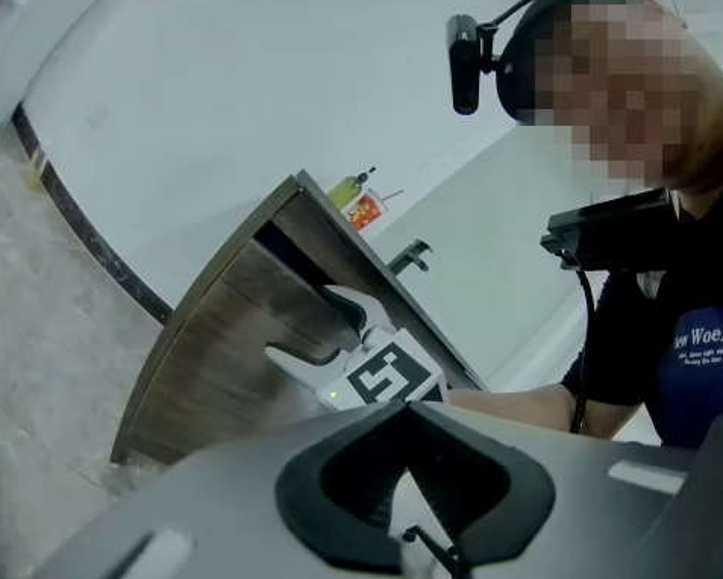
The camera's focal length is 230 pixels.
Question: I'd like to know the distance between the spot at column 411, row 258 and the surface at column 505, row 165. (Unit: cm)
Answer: 87.7 centimetres

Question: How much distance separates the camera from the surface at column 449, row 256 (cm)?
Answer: 113.2 centimetres

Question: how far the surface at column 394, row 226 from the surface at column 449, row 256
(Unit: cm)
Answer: 35.0 centimetres

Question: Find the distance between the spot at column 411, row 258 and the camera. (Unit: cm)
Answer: 73.0 centimetres

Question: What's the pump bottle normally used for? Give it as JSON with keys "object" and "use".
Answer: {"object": "pump bottle", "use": "dispensing liquid such as soap or lotion"}

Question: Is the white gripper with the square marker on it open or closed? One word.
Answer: Open

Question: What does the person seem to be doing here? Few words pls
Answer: Using a handheld gripper at a wooden cabinet

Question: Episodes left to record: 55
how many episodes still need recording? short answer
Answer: 55 episodes

